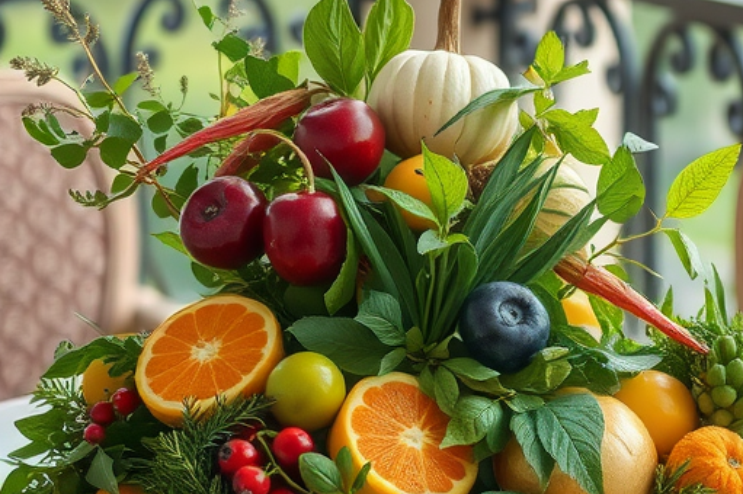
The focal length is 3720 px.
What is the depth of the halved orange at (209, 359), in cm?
190.8
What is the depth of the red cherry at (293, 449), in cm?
185.8
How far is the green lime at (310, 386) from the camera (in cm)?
187.6
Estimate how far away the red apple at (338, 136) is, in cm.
192.2
